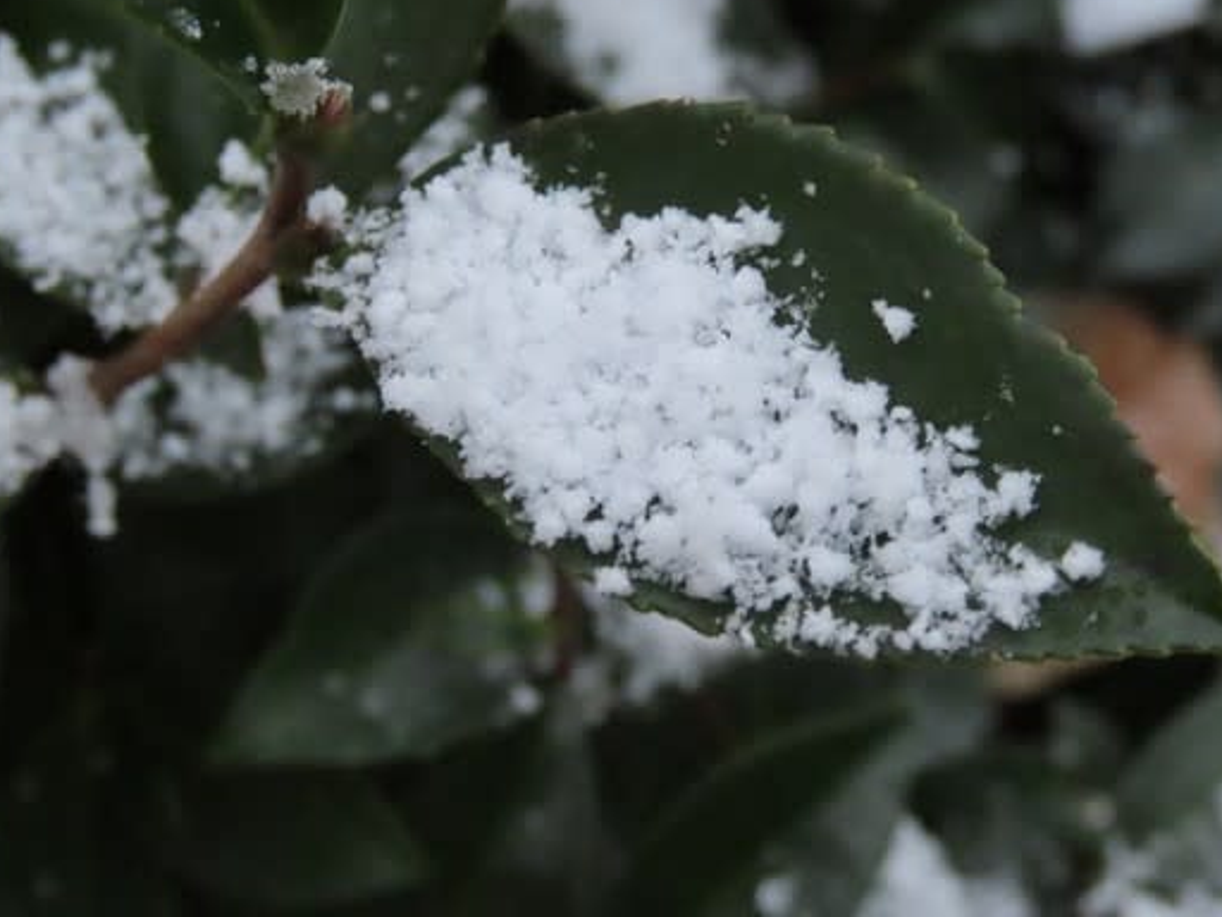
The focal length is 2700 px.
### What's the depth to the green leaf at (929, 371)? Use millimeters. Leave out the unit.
134

